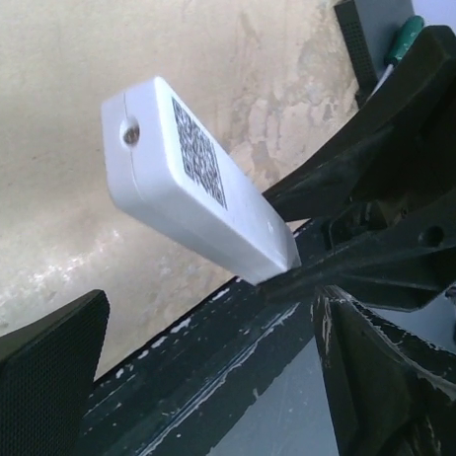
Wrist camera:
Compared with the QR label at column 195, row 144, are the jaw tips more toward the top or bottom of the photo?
The jaw tips are closer to the bottom edge than the QR label at column 195, row 144.

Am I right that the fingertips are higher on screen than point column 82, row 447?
Yes.

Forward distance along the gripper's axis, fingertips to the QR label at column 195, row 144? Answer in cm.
About 2.0 cm, forward only.

